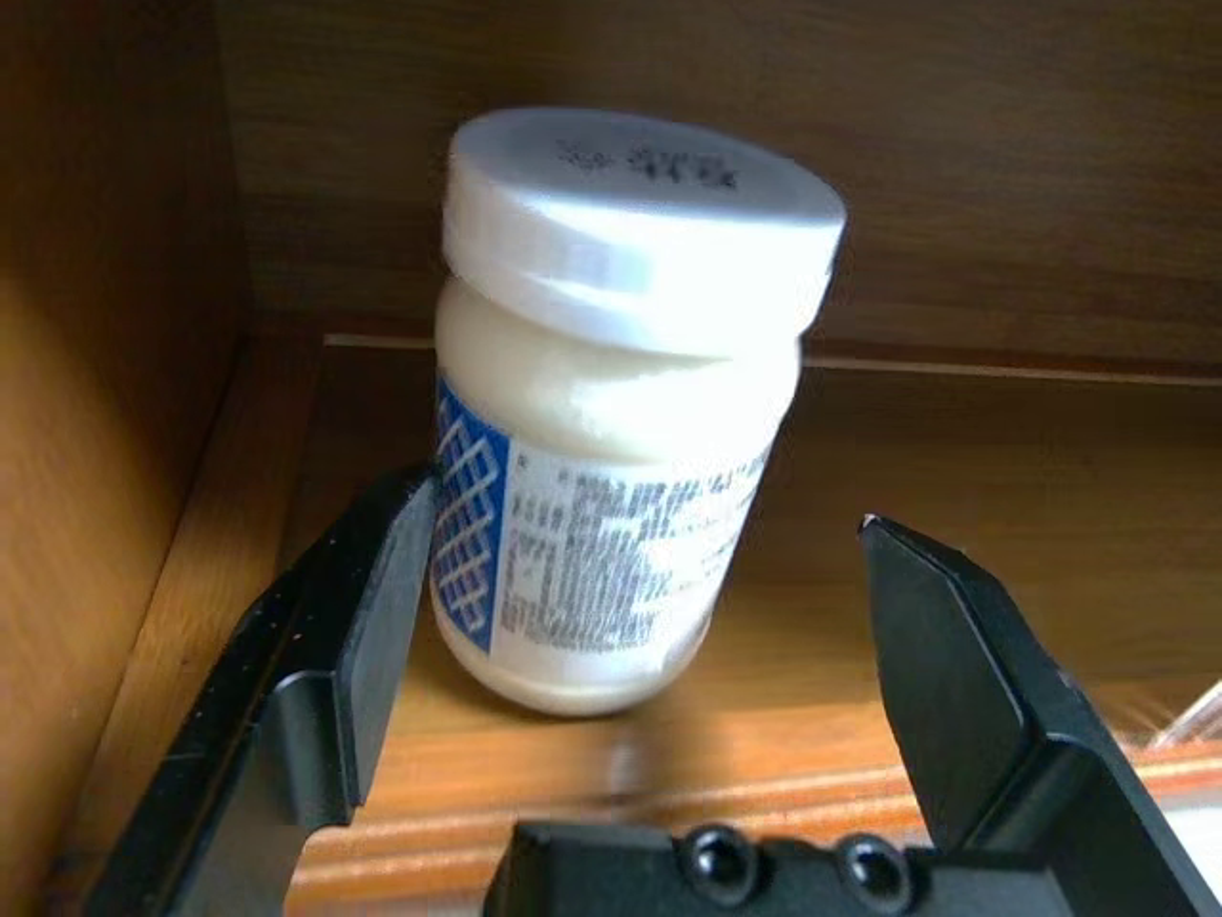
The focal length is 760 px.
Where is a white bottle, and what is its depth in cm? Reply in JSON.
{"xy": [638, 258], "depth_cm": 8.6}
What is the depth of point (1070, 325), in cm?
29.1
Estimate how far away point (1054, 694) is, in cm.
7.5
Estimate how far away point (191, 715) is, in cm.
6.6
